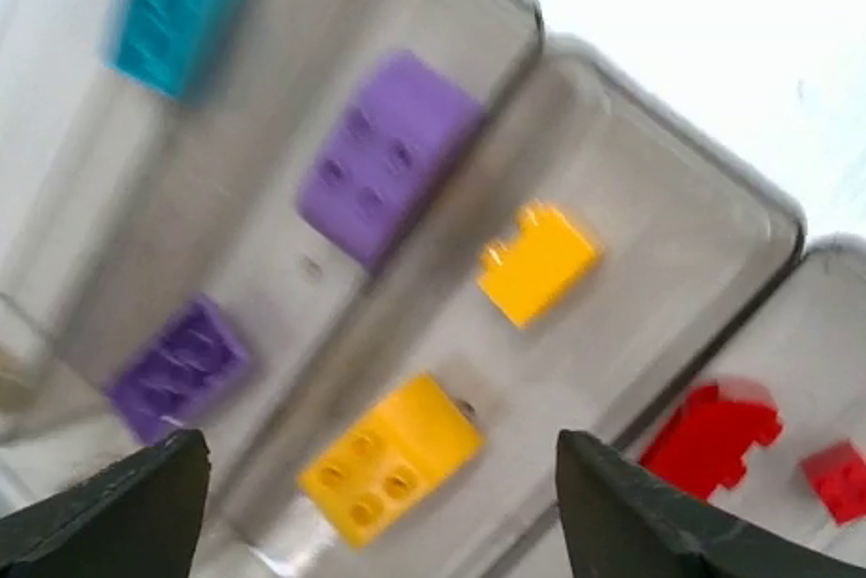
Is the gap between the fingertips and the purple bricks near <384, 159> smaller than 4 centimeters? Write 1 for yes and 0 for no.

0

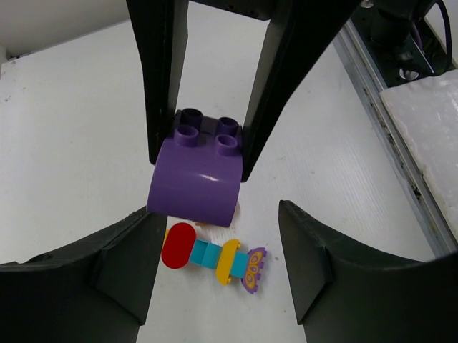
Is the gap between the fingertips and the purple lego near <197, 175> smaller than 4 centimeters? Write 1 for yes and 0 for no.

0

